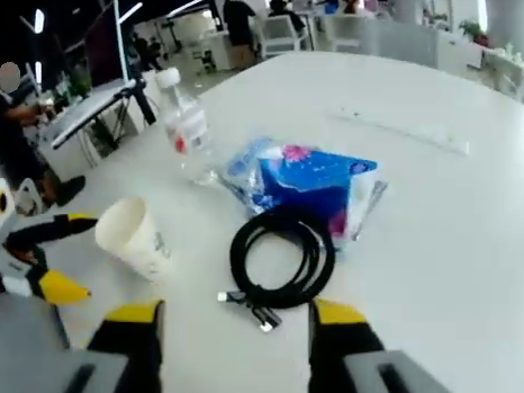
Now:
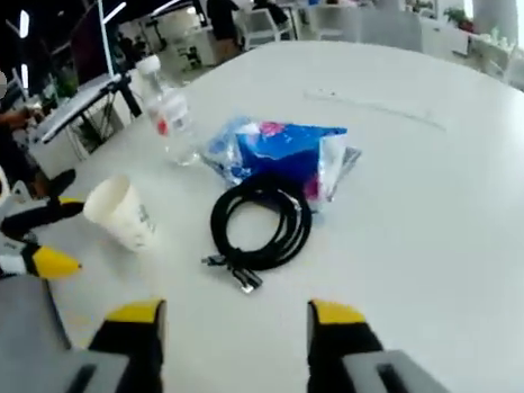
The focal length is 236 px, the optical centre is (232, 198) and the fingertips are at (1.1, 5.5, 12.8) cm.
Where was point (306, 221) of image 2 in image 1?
[330, 261]
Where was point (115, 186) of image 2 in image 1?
[129, 211]
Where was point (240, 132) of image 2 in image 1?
[262, 156]
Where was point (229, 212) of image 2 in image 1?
[249, 243]
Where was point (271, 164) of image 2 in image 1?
[296, 197]
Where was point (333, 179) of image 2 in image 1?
[360, 217]
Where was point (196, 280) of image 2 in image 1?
[212, 314]
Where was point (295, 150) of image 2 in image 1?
[323, 184]
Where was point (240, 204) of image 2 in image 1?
[260, 235]
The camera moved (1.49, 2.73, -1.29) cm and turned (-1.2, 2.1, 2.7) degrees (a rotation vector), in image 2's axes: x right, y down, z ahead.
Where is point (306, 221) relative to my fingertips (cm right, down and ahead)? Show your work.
Match in image 1: (330, 261)
Lens distortion: too large to triangulate
Estimated depth ≈ 22.0 cm
Right of the camera ≈ 7.2 cm
Down from the camera ≈ 2.2 cm
Offset = (right, down, depth) − fingertips = (7.2, 2.2, 22.0) − (1.1, 5.5, 12.8) = (6.1, -3.3, 9.2) cm
If I closed now, would that point be between the fingertips? no
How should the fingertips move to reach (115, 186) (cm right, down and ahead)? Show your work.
Match in image 1: (129, 211)
Lens distortion: too large to triangulate
Estimated depth ≈ 26.5 cm
Right of the camera ≈ -14.4 cm
Down from the camera ≈ -1.5 cm
Offset = (right, down, depth) − fingertips = (-14.4, -1.5, 26.5) − (1.1, 5.5, 12.8) = (-15.5, -7.0, 13.7) cm
If I closed now, would that point be between the fingertips? no
